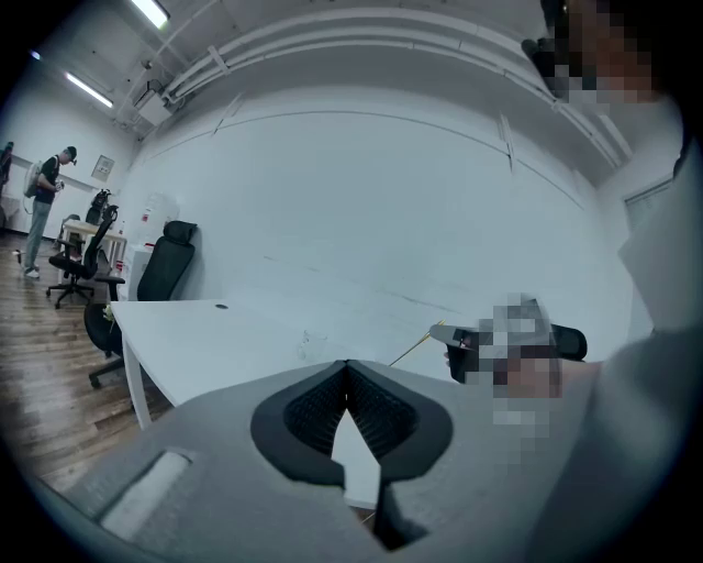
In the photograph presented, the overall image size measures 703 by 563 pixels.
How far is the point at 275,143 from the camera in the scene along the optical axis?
2.963 ft

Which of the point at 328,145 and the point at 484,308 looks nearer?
the point at 484,308

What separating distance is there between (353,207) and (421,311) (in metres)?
0.601

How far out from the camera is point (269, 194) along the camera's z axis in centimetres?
87.0

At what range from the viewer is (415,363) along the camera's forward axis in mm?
701

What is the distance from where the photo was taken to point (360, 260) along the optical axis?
0.767m

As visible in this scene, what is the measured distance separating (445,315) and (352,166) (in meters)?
0.903

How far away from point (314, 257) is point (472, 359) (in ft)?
2.411

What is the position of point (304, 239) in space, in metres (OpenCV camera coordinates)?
(-0.230, -0.206, 0.815)

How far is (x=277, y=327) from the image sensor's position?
0.743 meters

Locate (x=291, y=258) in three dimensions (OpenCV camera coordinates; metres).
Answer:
(-0.299, -0.106, 0.817)

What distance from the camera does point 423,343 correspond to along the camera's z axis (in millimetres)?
705

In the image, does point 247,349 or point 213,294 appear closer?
point 247,349

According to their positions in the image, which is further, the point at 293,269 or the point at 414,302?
the point at 293,269

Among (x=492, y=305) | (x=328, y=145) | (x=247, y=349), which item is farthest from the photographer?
(x=328, y=145)

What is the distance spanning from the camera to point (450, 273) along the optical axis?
27.75 inches

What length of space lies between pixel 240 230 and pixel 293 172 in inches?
18.87

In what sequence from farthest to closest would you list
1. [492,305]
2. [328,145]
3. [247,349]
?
[328,145] → [492,305] → [247,349]

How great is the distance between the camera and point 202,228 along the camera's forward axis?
0.942 meters

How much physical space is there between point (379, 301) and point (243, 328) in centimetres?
60.0

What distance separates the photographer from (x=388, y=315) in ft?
2.406

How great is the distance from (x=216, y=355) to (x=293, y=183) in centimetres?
91.3

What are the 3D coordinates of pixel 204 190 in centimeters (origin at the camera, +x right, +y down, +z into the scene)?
(-116.1, -71.2, 97.6)
